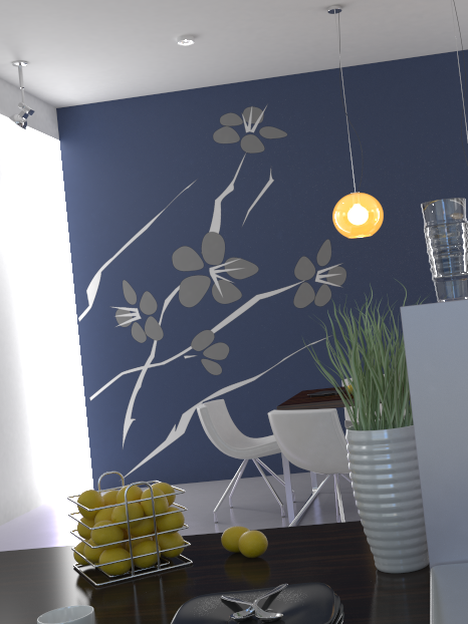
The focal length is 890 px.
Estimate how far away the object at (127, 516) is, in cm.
169.6
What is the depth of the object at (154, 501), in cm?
172.2
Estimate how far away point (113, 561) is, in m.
1.647
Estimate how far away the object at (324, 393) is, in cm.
620.1
